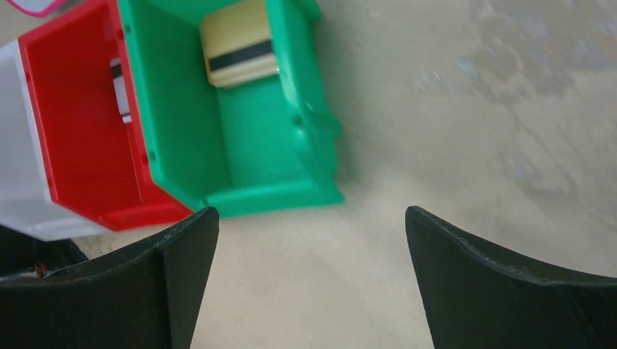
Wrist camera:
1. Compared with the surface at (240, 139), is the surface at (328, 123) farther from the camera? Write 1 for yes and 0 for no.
0
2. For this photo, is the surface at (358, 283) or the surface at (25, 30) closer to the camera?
the surface at (358, 283)
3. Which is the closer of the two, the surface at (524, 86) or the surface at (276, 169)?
the surface at (524, 86)
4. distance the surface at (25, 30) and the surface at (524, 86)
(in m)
about 0.530 meters
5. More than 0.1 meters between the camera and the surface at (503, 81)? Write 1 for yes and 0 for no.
1
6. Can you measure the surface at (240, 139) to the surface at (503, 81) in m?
about 0.205 meters
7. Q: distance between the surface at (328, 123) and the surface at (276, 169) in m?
about 0.075 meters
